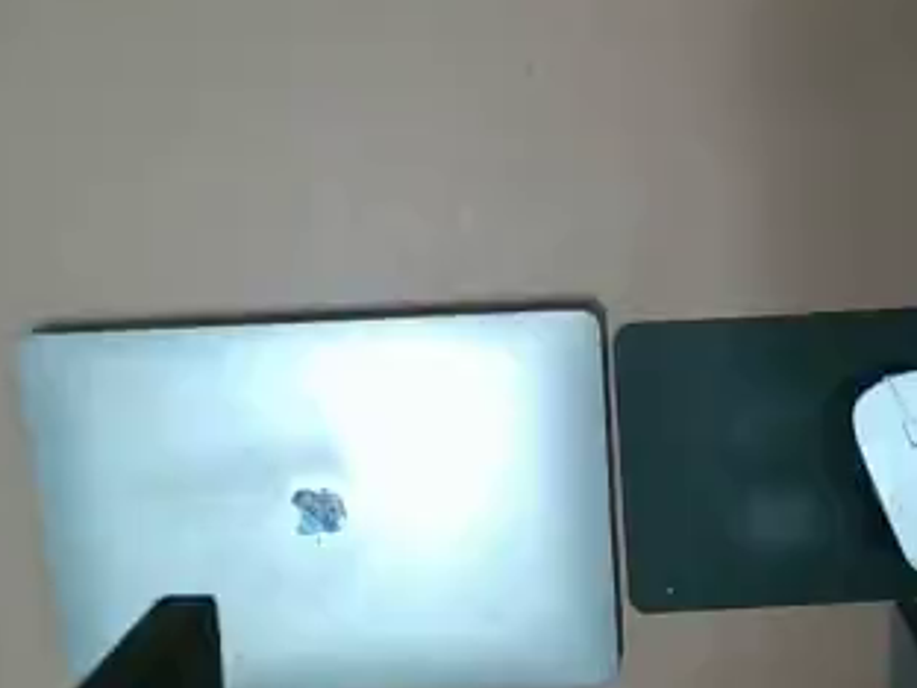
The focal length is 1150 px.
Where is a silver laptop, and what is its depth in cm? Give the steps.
Position in the image: (380, 486)
Edges: (44, 519), (608, 496)
Apparent span = sqrt((608 - 44)**2 + (519 - 496)**2) = 564 px
Real span ~ 30.3 cm
Distance from the camera = focal length * real span / apparent span = 1150 * 30.3 / 564 = 61.8 cm
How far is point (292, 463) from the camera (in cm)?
60.0
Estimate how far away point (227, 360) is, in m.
0.591
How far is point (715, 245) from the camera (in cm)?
59.0
